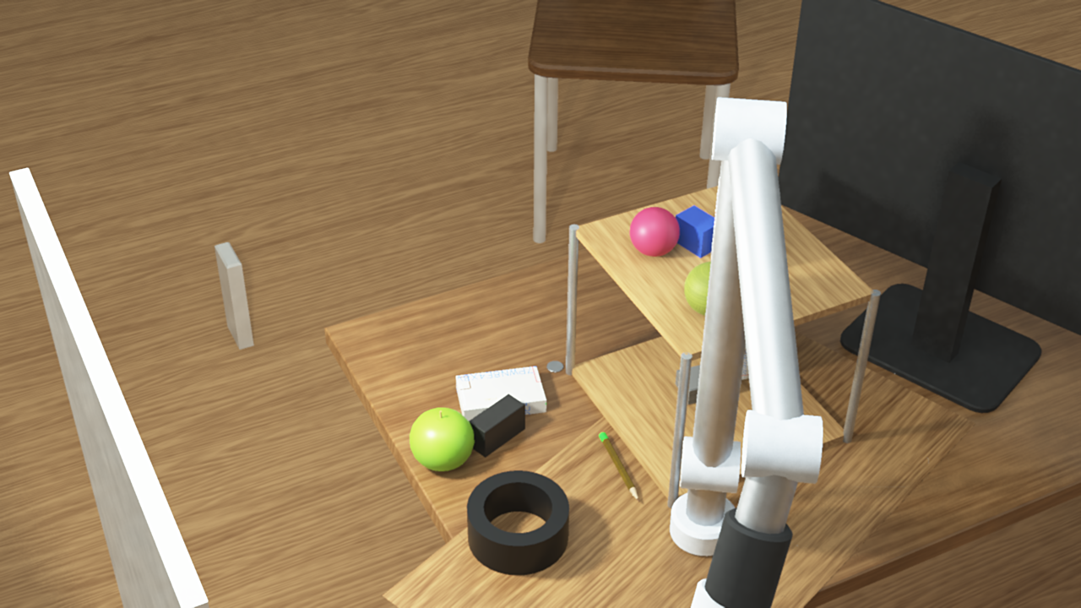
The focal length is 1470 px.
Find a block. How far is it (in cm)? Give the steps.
Pixel: (497, 425)
Edges: (474, 441), (525, 405)
Size in the image = sqrt((525 - 474)^2 + (441 - 405)^2) = 62 px
Actual size: about 7.6 cm
Distance = focal length * actual size / size in the image = 1470 * 7.6 / 62 = 180.2 cm
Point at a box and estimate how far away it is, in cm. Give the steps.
Pixel: (499, 386)
Edges: (459, 399), (542, 389)
Size in the image = sqrt((542 - 459)^2 + (399 - 389)^2) = 84 px
Actual size: about 10.4 cm
Distance = focal length * actual size / size in the image = 1470 * 10.4 / 84 = 182.0 cm
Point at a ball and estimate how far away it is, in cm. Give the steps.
Pixel: (654, 231)
Edges: (630, 231), (679, 231)
Size in the image = 679 - 630 = 49 px
Actual size: about 5.5 cm
Distance = focal length * actual size / size in the image = 1470 * 5.5 / 49 = 165.0 cm
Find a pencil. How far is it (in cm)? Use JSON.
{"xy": [618, 464], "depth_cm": 172.5}
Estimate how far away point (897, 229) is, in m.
1.853
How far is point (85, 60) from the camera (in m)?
3.951
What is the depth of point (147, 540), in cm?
127.8
